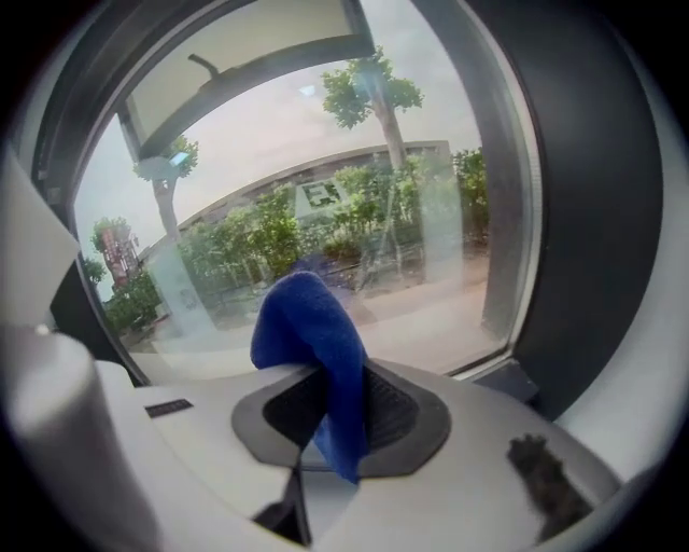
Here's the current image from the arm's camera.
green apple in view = false
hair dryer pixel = not found
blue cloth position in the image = (313,339)
